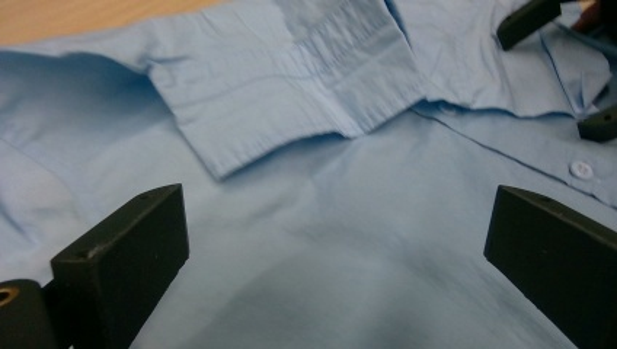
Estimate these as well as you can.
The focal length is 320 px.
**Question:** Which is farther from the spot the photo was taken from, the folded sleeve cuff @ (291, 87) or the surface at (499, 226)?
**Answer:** the folded sleeve cuff @ (291, 87)

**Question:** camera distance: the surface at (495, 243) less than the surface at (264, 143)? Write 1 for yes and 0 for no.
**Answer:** 1

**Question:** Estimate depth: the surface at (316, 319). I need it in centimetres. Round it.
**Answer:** ~12 centimetres

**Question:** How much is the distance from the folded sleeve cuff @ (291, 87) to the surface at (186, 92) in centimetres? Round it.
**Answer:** ~6 centimetres

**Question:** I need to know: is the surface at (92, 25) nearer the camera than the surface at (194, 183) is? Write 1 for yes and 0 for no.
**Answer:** 0

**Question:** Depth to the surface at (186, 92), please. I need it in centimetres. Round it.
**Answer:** ~19 centimetres

